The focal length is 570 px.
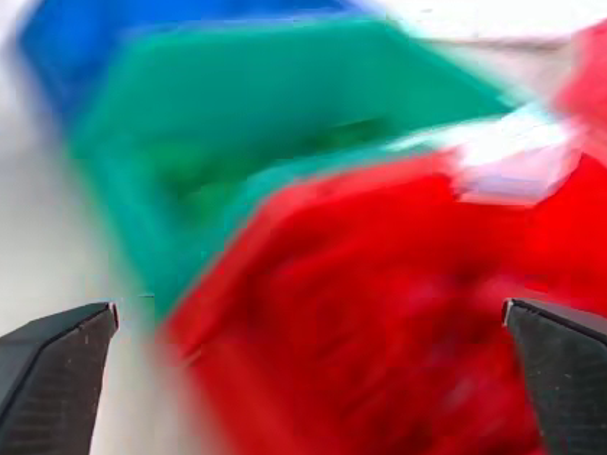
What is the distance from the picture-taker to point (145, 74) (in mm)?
241

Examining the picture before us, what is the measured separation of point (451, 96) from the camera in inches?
10.80

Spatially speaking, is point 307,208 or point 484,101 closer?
point 307,208

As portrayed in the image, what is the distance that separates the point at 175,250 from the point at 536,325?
0.131m

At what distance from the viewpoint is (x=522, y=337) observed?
9.9 centimetres

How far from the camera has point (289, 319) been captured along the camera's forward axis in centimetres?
17.6

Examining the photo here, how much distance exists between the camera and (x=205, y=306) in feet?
0.565

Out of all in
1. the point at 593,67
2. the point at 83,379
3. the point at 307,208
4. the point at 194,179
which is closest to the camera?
the point at 83,379

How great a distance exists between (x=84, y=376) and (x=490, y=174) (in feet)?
0.522

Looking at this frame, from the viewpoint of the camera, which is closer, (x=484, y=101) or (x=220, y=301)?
(x=220, y=301)

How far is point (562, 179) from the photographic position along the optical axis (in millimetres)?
225

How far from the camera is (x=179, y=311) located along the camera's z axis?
182mm

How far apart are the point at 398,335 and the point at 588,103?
30.2 cm

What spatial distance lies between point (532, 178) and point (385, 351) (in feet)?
0.301

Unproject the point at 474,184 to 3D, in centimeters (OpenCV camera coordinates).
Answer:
(5.9, -1.5, 20.1)

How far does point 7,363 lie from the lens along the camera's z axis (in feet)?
0.225

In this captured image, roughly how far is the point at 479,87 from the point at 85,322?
22.3 cm

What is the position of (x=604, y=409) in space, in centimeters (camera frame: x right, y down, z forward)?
(3.9, 2.4, 7.3)

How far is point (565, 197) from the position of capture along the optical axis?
0.226 m

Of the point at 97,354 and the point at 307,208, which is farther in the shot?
the point at 307,208

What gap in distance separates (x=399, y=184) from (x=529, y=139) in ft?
0.214

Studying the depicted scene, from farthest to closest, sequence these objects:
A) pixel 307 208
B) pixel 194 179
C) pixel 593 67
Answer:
pixel 593 67, pixel 194 179, pixel 307 208

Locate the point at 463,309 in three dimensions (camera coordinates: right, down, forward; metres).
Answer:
(0.054, 0.028, 0.192)
